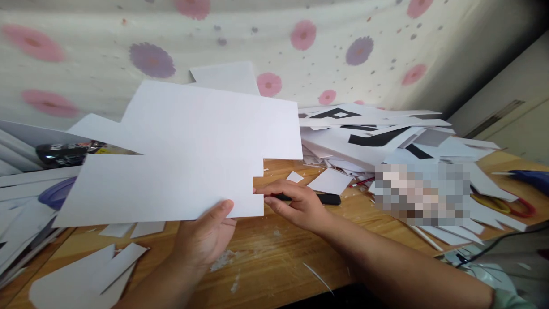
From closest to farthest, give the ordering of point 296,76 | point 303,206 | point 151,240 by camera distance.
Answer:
point 303,206, point 151,240, point 296,76

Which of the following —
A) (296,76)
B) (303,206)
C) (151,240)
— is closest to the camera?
(303,206)

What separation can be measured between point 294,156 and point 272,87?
0.398 meters

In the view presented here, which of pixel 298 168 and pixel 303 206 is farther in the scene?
pixel 298 168

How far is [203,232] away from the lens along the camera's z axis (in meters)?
0.162

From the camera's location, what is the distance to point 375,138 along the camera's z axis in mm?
346

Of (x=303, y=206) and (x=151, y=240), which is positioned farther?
(x=151, y=240)

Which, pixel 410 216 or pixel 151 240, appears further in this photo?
pixel 410 216

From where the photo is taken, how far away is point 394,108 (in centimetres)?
70.2

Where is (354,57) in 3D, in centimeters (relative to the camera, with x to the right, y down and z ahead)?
(26.8, -43.1, 46.9)

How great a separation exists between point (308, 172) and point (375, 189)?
0.177 metres

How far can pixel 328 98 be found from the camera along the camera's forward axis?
22.59 inches

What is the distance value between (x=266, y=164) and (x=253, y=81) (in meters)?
0.341

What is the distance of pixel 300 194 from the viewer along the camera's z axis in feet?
0.616

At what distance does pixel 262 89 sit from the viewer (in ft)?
1.568

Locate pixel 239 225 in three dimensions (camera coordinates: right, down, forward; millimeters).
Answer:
(-72, 197, 290)

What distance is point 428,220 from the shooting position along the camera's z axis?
0.309 meters

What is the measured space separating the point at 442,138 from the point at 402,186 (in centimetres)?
28.2

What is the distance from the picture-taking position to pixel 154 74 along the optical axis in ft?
1.275

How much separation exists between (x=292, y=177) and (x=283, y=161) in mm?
82

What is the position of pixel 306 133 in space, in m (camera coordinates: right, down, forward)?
(0.096, -0.083, 0.423)

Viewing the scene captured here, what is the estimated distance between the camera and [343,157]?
341 millimetres

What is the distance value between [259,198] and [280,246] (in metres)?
0.148
